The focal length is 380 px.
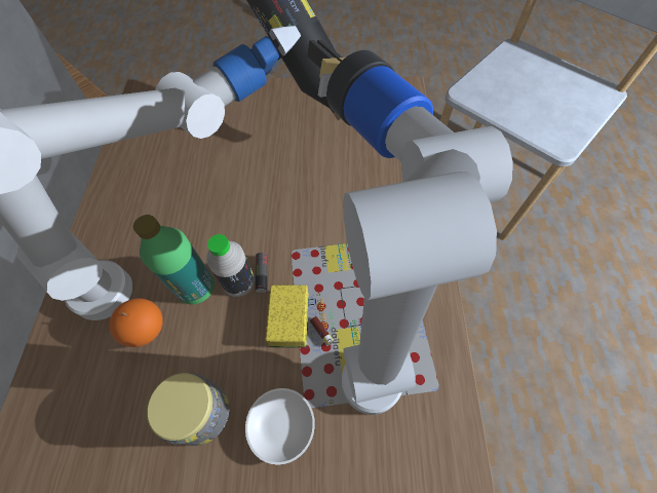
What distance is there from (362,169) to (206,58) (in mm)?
1683

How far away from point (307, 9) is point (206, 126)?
0.837ft

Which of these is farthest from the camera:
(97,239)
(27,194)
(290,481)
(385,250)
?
(97,239)

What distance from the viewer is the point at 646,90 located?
188.6 centimetres

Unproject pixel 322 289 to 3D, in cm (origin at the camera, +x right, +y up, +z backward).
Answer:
(-1.0, -7.5, -67.4)

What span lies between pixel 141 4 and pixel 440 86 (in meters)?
1.856

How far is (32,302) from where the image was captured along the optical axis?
83.0cm

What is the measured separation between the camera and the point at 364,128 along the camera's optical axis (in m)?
0.395

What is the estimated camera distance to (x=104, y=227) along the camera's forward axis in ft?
2.439

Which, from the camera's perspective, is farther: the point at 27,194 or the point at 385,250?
the point at 27,194

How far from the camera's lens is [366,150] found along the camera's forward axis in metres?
0.828

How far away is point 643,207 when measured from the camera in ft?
5.108

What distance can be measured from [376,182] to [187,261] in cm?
40.7

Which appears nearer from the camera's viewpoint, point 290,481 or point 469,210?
point 469,210

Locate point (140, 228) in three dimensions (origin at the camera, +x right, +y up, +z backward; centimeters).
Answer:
(-24.4, 2.3, -49.7)

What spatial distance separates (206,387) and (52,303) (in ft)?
1.210

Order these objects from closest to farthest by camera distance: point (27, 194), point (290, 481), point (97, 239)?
point (27, 194), point (290, 481), point (97, 239)

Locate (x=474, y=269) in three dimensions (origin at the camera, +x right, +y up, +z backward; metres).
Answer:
(0.088, -0.014, -0.231)

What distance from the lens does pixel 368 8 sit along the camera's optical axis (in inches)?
88.90

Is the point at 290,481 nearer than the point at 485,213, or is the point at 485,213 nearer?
the point at 485,213

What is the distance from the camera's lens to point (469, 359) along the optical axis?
0.612 metres

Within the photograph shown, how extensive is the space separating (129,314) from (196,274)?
0.372 ft

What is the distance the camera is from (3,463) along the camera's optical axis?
0.552 meters
